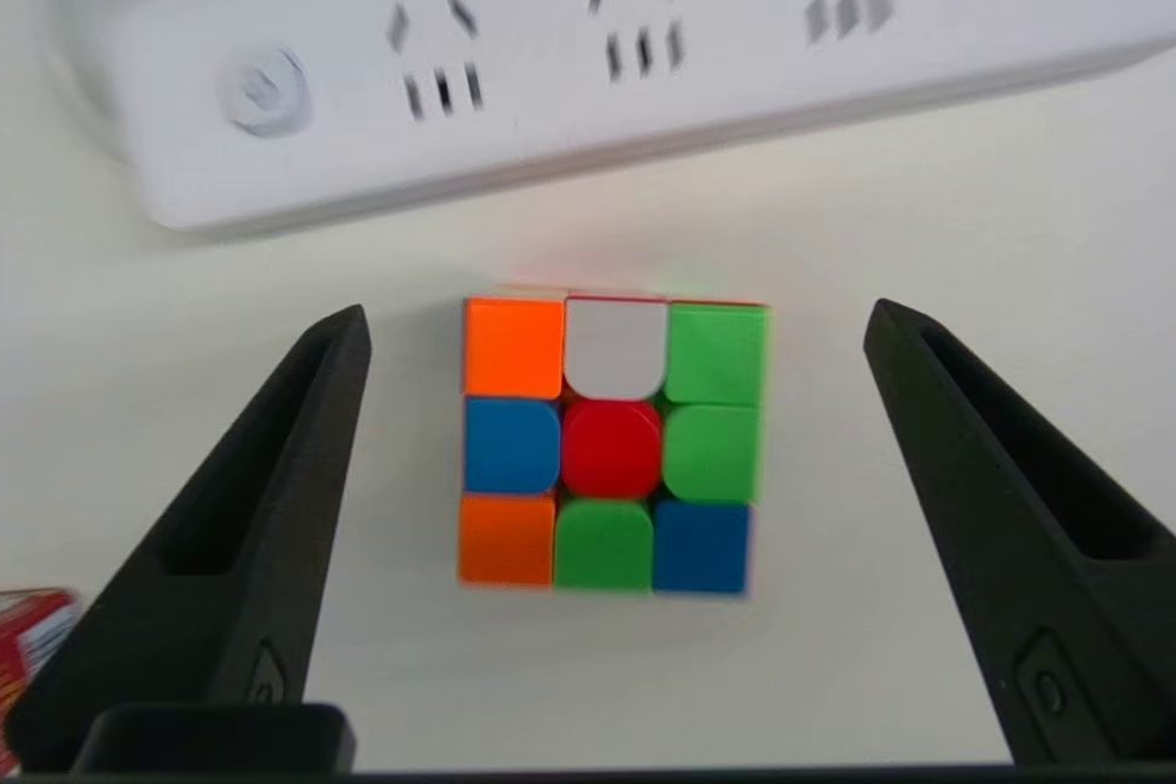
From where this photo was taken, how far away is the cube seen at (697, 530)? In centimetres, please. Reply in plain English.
The cube seen at (697, 530) sits 14.6 centimetres from the camera.
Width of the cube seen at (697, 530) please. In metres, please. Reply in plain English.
The cube seen at (697, 530) has a width of 0.018 metres.
